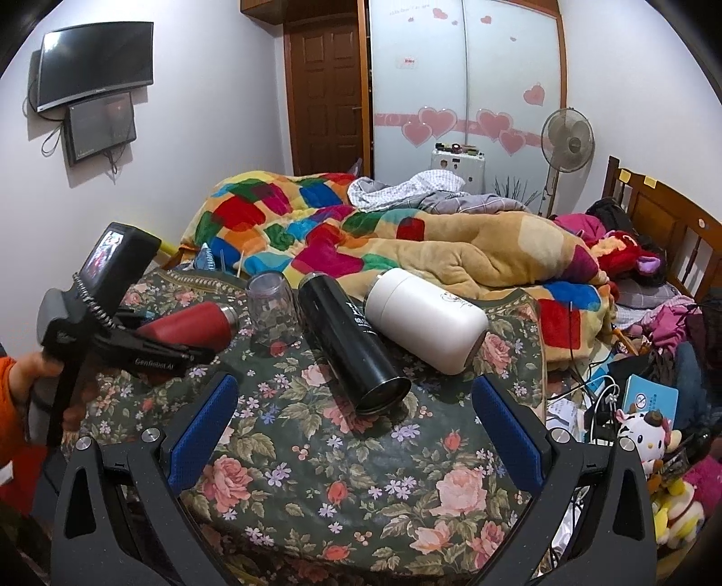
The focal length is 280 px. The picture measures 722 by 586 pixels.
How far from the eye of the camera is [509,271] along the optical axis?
1.866ft

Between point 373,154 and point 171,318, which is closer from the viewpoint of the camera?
point 171,318

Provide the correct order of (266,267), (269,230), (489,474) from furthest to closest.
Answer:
(269,230) → (266,267) → (489,474)

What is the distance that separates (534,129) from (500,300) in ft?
6.209

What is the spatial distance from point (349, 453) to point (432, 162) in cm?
179.4

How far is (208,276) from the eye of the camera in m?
0.647

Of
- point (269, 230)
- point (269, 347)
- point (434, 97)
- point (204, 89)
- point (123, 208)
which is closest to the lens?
point (269, 347)

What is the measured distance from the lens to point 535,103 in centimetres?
133.1

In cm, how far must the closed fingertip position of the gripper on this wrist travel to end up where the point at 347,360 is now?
14.5

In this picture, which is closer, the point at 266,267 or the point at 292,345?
the point at 292,345

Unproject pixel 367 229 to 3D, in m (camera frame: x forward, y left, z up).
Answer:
(0.801, -0.043, 0.202)

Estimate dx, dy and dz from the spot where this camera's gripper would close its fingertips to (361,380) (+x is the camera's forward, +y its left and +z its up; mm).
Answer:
(121, -7, -40)

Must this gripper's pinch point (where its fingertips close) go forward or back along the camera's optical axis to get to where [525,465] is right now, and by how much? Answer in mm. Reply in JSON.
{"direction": "back", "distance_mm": 67}

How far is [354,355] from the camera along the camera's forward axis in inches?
10.66

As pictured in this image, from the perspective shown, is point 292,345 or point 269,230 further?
point 269,230

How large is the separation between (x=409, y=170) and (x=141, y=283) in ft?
6.321

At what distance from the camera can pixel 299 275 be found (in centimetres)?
61.7

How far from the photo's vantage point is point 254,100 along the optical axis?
75.44 inches

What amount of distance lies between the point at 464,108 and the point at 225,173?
1848 millimetres

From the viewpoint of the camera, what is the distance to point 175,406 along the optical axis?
0.935ft

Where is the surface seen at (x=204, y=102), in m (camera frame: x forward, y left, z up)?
(1.365, 1.027, 1.357)

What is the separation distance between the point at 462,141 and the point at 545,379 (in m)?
1.947

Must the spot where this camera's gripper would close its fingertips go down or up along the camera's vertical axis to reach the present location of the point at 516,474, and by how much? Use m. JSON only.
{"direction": "down", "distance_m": 0.021}

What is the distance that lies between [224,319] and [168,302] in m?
0.493

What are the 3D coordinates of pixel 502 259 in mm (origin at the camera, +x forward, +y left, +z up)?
(580, -349, 89)

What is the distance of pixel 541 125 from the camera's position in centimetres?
141.7

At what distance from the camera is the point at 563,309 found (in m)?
0.466
